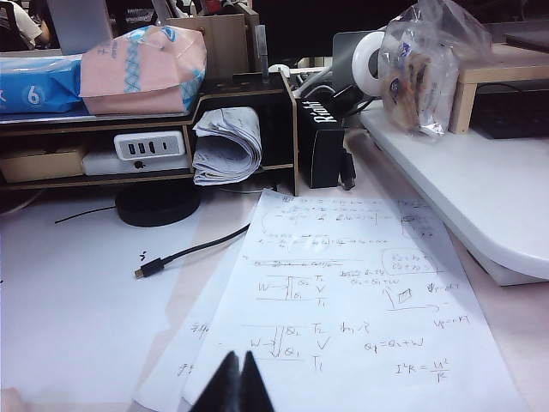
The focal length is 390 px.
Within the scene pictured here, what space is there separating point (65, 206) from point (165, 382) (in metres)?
0.332

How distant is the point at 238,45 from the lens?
2.042ft

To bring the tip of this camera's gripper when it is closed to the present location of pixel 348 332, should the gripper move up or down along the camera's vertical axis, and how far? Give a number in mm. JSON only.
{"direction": "down", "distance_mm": 61}

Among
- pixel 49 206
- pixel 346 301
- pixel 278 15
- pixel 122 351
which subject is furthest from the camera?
pixel 278 15

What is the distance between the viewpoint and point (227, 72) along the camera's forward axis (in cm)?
64.2

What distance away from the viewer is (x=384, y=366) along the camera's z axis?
27.3cm

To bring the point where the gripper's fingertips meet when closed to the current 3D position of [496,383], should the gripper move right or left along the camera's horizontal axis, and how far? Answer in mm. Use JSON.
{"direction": "right", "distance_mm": 152}

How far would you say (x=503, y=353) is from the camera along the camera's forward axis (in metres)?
0.280

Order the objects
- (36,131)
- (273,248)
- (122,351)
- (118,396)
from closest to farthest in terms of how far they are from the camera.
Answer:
(118,396)
(122,351)
(273,248)
(36,131)

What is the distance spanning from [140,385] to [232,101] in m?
0.381

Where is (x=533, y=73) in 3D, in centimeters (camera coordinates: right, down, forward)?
(30.9, -15.9, 47.4)

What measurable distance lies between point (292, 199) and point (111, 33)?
339mm

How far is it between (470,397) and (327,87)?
0.544 m

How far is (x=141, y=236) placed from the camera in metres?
0.436

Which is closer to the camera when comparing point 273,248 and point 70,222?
point 273,248

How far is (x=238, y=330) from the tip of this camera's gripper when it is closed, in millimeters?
222

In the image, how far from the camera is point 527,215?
1.129 feet

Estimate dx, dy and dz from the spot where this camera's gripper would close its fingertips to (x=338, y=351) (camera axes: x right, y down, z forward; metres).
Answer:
(0.052, 0.070, 0.190)

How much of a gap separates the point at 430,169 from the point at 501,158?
0.092m

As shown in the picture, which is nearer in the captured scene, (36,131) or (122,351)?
(122,351)

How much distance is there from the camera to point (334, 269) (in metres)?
0.371

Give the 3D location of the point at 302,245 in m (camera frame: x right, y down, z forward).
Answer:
(0.024, 0.043, 0.406)

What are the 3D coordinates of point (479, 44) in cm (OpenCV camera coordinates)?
(23.9, -19.2, 46.8)

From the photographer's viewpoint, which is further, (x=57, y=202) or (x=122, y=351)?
(x=57, y=202)

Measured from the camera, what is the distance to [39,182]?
47.2cm

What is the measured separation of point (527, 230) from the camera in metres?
0.325

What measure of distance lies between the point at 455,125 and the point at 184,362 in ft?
1.458
